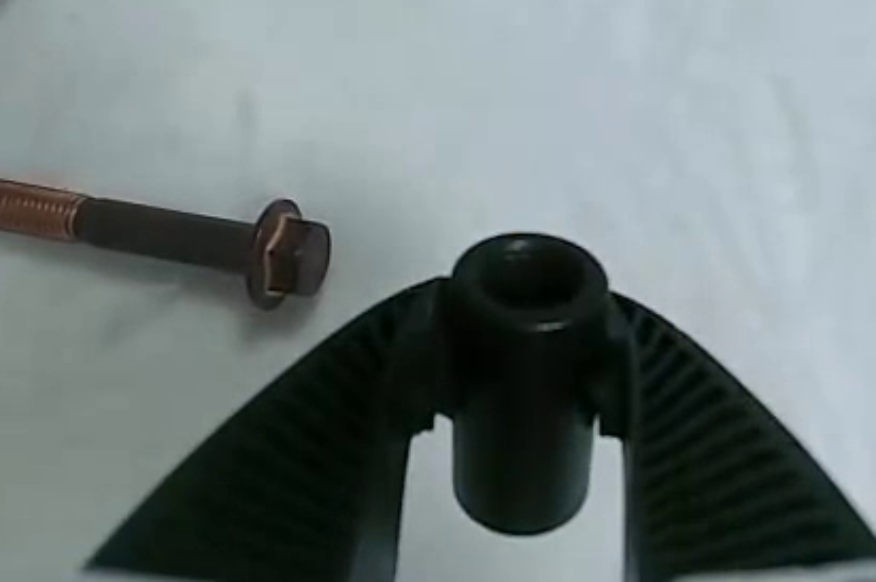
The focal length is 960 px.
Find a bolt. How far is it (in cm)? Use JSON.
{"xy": [279, 251], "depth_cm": 17.0}
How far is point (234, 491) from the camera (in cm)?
9.1
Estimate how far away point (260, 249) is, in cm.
17.0
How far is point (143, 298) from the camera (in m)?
0.187
